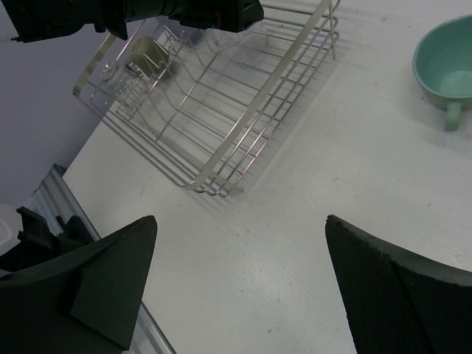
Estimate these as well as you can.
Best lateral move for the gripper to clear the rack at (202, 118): right.
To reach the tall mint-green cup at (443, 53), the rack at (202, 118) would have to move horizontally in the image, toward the right.
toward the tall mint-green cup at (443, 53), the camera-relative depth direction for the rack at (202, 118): closer
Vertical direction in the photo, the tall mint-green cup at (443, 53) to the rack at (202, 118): down.
